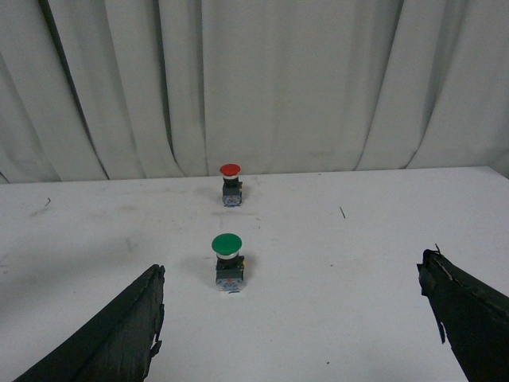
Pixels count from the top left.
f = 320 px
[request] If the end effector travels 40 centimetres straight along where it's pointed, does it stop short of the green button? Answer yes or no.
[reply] no
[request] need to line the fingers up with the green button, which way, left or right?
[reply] left
